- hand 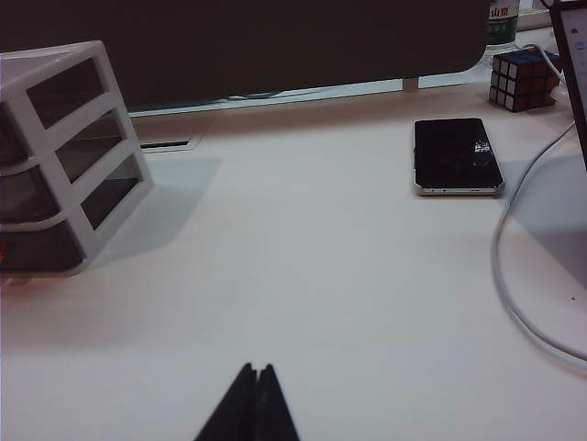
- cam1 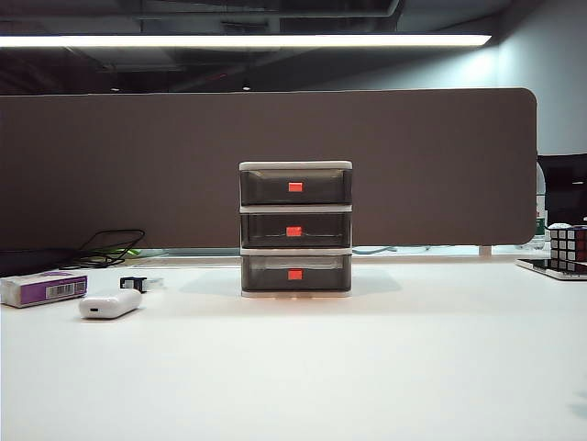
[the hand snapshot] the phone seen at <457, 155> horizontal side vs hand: right
